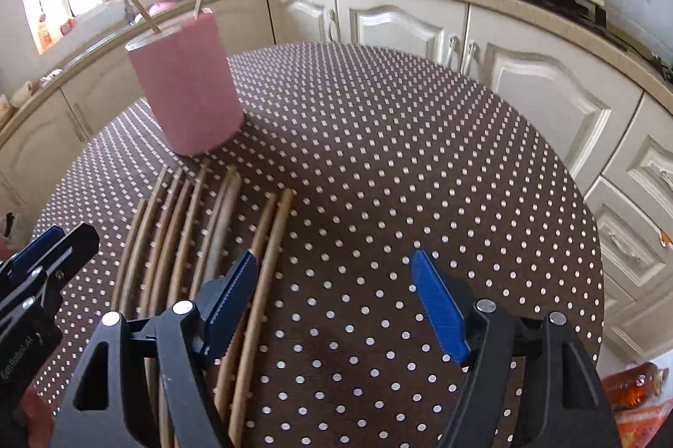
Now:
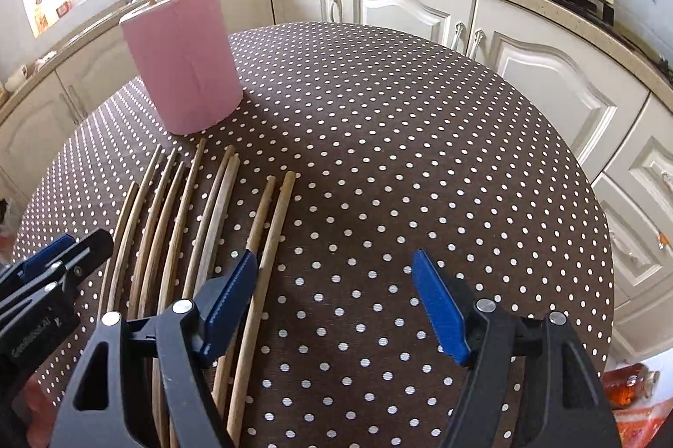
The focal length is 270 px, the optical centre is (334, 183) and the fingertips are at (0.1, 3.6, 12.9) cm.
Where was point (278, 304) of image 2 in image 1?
[275, 308]
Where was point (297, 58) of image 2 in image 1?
[295, 81]
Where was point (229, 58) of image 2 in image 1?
[230, 83]
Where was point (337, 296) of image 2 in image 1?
[328, 300]
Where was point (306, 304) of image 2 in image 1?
[300, 307]
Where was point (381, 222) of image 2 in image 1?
[369, 233]
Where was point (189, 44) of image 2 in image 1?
[192, 73]
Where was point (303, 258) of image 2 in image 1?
[299, 267]
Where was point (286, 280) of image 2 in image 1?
[283, 286]
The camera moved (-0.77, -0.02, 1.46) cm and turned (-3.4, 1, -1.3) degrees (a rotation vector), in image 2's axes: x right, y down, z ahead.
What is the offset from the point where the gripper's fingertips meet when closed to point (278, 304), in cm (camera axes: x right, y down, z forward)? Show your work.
Match in image 1: (275, 308)
Lens distortion: too large to triangulate
Estimated depth: about 11.5 cm
Right of the camera: about -2.6 cm
Down from the camera: about 5.7 cm
Offset = (right, down, depth) - fingertips = (-2.6, 5.7, 11.5) - (0.1, 3.6, 12.9) = (-2.7, 2.1, -1.4) cm
Would closing now pinch that exact spot? maybe
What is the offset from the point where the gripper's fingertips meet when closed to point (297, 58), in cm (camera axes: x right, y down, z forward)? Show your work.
Match in image 1: (295, 81)
Lens distortion: small
With the camera's turn undone = (295, 81) rotated by (3.4, -1, 1.3) degrees = (292, 61)
Parallax in x = 292 - 297 = -5 px, too small to triangulate
Estimated depth: about 26.7 cm
Right of the camera: about -4.0 cm
Down from the camera: about -13.5 cm
Offset = (right, down, depth) - fingertips = (-4.0, -13.5, 26.7) - (0.1, 3.6, 12.9) = (-4.1, -17.1, 13.8) cm
Would closing now pinch that exact spot? no
